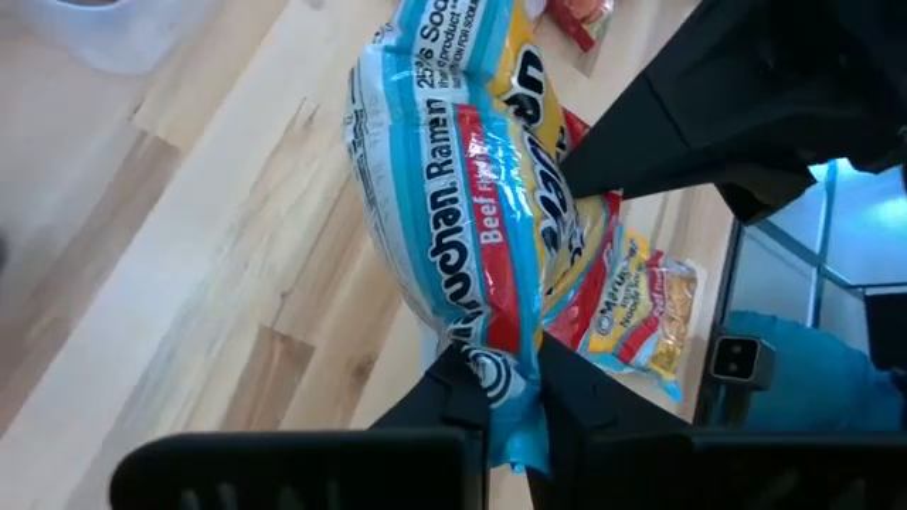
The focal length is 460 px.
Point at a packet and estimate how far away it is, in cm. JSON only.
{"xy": [634, 342], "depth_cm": 40.1}
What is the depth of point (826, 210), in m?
2.132
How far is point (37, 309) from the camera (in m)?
0.261
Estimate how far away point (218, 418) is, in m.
0.290
